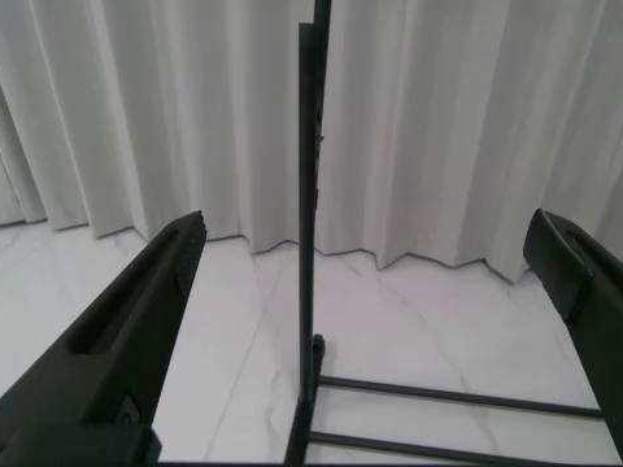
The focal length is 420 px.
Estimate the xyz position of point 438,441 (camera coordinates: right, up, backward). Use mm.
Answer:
(258, -424, -831)

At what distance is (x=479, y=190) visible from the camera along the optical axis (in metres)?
1.222

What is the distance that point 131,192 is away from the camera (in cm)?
138.6

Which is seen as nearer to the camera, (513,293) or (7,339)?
(7,339)

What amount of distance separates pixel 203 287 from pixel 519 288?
96.6 cm

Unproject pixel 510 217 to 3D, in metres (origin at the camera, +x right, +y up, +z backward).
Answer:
(0.607, 0.048, -1.244)

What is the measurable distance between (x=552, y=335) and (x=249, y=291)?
0.854 m

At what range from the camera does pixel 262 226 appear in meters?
1.372

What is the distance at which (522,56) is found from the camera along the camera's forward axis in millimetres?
1040

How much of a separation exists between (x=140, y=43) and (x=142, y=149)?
30.1 centimetres

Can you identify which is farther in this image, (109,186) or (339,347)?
(109,186)

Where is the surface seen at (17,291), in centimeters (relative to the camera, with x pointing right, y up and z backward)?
(-81.7, -16.2, -119.9)

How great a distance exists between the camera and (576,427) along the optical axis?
2.822ft

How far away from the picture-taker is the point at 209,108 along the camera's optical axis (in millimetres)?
1235

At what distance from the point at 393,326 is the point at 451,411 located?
28.1cm

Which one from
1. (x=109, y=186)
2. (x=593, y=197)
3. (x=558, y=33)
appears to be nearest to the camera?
(x=558, y=33)

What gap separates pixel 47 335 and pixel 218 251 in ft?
1.726

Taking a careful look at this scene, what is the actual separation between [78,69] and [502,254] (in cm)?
137.4

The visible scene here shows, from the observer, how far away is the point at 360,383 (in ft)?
3.086

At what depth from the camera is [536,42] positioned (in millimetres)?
1021

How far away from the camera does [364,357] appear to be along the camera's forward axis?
1.025 meters

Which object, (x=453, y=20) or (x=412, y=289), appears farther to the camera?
(x=412, y=289)

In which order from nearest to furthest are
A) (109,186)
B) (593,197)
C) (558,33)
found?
(558,33) < (593,197) < (109,186)
